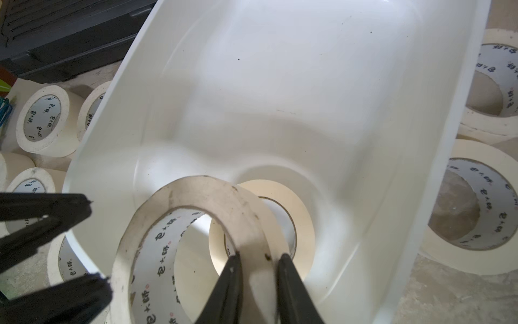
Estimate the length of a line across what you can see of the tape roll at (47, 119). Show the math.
Real size ≈ 11.6 cm
Opposite edges: (44, 155), (53, 85)
Size in the image = sqrt((53 - 44)^2 + (155 - 85)^2) = 71 px
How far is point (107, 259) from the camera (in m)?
0.182
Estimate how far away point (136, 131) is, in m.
0.250
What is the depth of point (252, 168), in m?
0.251
